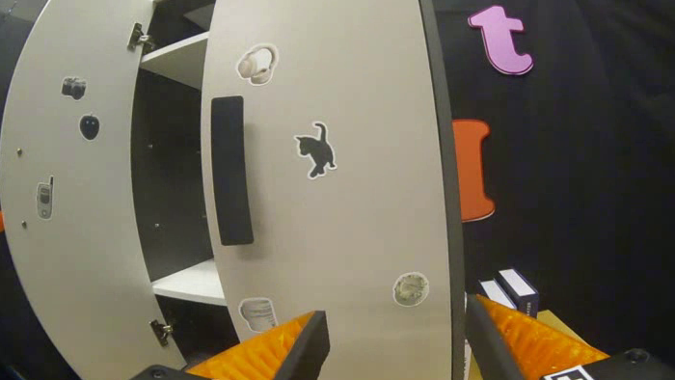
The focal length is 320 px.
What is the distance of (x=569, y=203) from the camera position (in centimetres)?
69.6

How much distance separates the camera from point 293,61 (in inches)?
12.90

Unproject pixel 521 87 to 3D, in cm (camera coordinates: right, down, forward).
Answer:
(50.0, -32.4, 69.9)

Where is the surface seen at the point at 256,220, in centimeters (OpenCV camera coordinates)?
(-9.2, 3.9, 33.9)

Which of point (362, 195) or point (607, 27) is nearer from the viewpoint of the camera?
point (362, 195)

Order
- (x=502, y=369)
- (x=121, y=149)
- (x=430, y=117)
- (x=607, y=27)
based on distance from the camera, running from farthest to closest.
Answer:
1. (x=607, y=27)
2. (x=121, y=149)
3. (x=430, y=117)
4. (x=502, y=369)

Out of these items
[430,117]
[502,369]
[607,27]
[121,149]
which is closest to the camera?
[502,369]

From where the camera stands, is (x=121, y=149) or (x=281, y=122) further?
(x=121, y=149)

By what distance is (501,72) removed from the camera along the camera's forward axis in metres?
0.71

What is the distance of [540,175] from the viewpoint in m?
0.71

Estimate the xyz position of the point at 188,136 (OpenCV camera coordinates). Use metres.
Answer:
(-0.344, -0.132, 0.638)

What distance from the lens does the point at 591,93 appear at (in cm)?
64.4

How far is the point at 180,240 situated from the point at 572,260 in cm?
104.2

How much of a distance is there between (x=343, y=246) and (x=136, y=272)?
1.288 ft

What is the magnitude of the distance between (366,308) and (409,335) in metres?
0.07

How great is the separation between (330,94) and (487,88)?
1.967 feet

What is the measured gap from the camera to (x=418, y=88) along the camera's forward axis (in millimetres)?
313

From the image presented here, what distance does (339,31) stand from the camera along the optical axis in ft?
1.05

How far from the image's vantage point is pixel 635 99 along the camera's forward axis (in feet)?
1.81

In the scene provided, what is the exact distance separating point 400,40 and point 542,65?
2.181 ft

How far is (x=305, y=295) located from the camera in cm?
33.7

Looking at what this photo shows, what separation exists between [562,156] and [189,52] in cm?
93.6

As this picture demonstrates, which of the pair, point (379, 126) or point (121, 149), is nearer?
point (379, 126)
